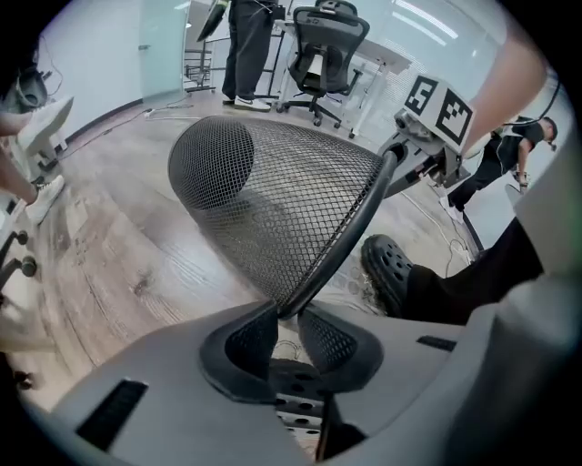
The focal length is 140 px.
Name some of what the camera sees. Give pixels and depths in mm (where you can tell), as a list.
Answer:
- office chair (326, 46)
- wastebasket (274, 201)
- black clog (391, 268): 244 mm
- standing person (246, 46)

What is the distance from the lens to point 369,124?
4.062ft

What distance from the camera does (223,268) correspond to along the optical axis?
0.230 meters

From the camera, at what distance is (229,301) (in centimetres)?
20.4

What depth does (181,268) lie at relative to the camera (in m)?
0.208

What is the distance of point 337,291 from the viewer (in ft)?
0.844

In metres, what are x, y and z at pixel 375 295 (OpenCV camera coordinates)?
(0.202, 0.144, 0.271)

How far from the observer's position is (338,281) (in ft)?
0.887

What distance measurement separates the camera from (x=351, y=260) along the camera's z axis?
309mm

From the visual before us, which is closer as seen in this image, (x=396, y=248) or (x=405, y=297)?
(x=405, y=297)

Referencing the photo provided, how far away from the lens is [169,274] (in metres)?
0.196

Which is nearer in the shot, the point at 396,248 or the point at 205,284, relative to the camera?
the point at 205,284

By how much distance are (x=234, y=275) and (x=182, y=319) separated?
117mm

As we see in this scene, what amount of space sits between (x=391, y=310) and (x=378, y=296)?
0.045 m

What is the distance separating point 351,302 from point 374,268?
95mm

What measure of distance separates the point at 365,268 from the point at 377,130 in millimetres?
1859

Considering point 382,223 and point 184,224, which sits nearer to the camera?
point 184,224

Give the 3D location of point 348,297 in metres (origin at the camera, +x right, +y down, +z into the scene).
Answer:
(0.127, 0.133, 0.257)
